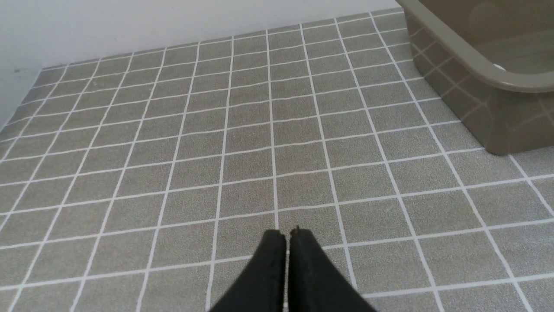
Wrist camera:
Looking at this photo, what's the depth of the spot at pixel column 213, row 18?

roughly 54 centimeters

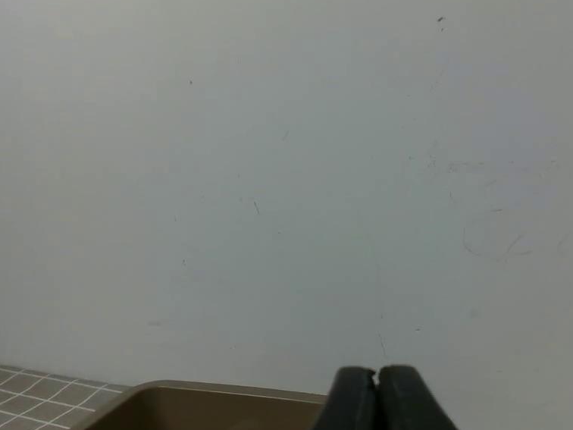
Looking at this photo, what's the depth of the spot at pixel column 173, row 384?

roughly 66 centimeters

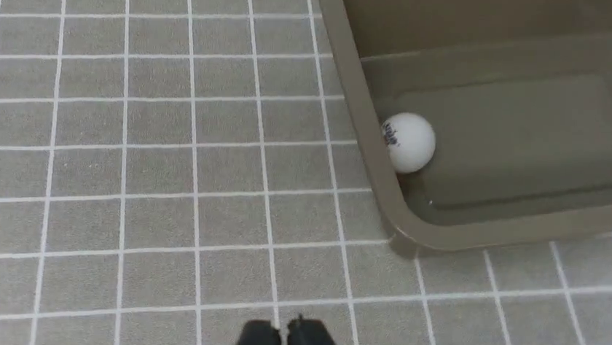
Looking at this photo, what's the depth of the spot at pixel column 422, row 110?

roughly 49 centimeters

